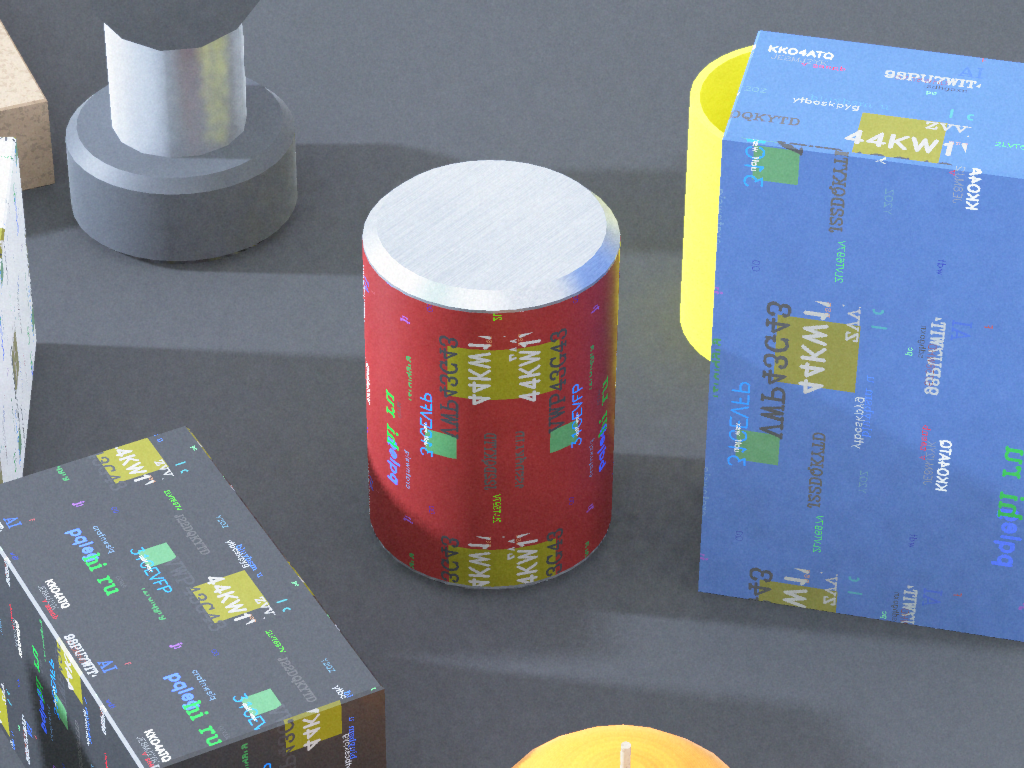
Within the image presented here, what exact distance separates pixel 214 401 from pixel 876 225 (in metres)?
0.260

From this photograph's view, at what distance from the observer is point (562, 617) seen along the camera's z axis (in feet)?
3.221

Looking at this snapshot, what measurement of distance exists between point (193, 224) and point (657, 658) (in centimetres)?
24.6

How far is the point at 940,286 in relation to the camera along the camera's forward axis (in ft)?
2.972

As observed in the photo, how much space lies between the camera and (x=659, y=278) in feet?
3.675

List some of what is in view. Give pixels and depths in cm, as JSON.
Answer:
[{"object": "can", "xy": [490, 372], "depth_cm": 93.7}]

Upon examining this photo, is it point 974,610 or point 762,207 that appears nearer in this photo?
point 762,207

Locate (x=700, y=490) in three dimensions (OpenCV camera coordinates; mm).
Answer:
(58, 33, 1030)

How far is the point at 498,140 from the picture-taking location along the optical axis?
118.8 centimetres

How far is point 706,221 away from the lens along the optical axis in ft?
3.461

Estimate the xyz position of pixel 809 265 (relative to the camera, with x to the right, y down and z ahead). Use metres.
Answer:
(0.082, -0.033, 0.912)

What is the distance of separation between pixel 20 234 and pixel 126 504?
0.578 ft

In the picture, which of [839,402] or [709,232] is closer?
[839,402]

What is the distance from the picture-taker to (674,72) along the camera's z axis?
1.225 meters

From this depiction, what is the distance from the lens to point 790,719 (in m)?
0.947

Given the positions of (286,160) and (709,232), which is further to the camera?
(286,160)

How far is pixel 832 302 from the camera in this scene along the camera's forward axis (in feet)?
3.009

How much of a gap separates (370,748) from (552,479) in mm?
142
